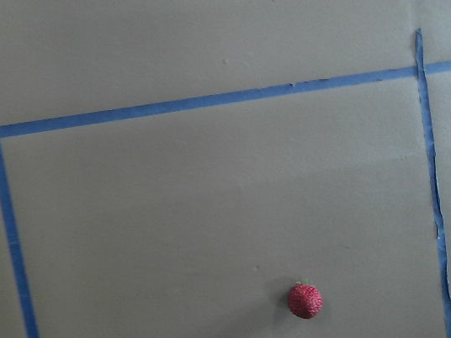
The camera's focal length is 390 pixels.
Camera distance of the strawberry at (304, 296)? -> 0.346 m, roughly.
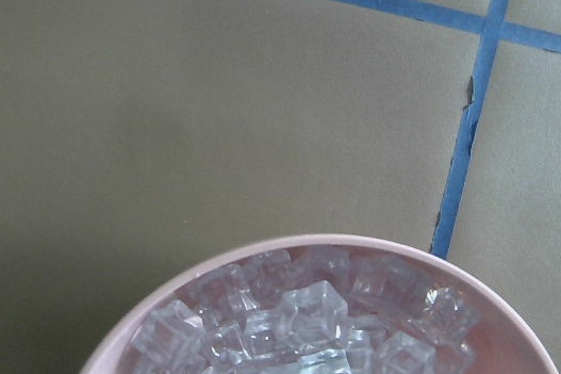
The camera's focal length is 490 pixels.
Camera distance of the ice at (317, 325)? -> 0.209 m, roughly.
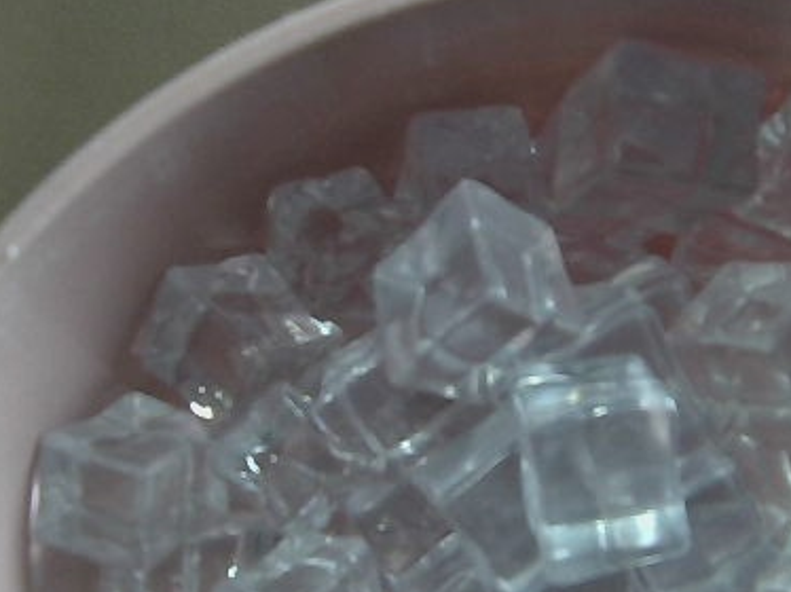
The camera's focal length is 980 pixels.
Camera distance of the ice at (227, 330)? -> 0.162 m, roughly.
